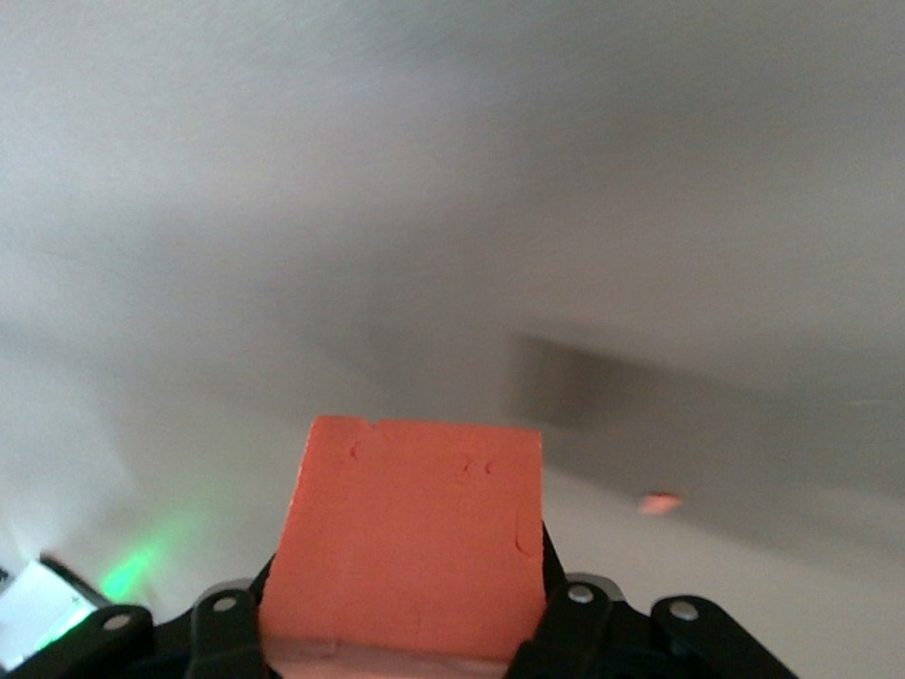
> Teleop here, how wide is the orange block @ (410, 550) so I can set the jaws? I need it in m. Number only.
0.058
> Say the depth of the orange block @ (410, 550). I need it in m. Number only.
0.118
